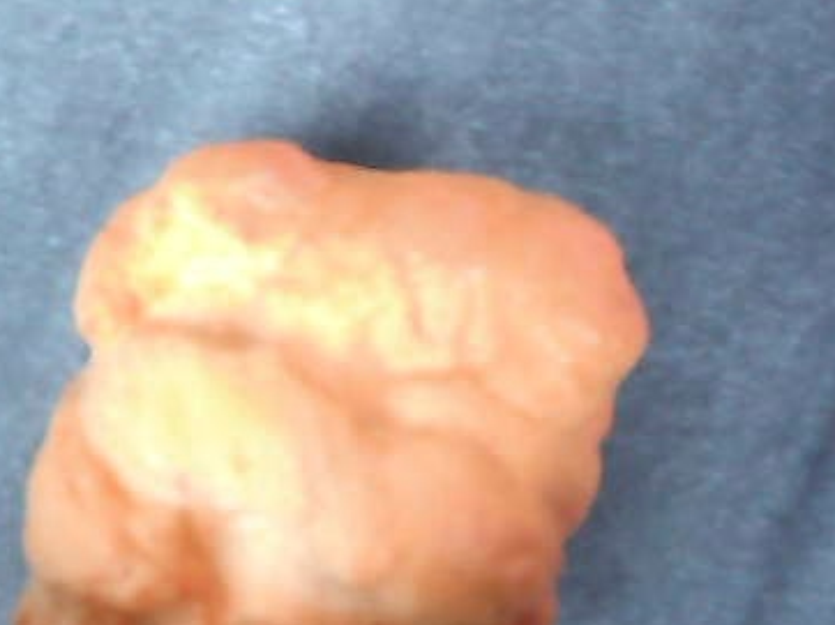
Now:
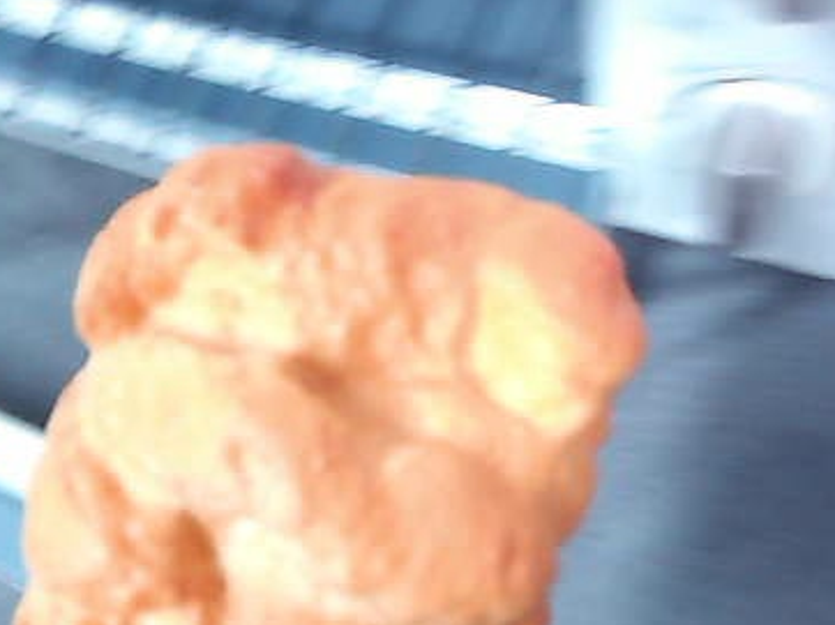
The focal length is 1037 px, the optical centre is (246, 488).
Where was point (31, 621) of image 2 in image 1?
moved
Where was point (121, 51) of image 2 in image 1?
out of view
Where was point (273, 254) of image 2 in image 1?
moved
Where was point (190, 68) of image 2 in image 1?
out of view
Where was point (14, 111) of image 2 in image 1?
out of view
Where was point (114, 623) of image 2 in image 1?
moved
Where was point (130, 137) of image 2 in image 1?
out of view
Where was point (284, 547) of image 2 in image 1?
moved
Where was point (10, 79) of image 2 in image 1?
out of view
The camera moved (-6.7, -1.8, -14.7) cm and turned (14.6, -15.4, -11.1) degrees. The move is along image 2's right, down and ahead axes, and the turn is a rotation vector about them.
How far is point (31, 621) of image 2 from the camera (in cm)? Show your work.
Match in image 1: it moved, so can't triangulate
Depth by eye ~ 8.9 cm
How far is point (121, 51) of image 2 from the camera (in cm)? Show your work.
Match in image 1: out of view, so can't triangulate
Depth by eye ~ 37.0 cm
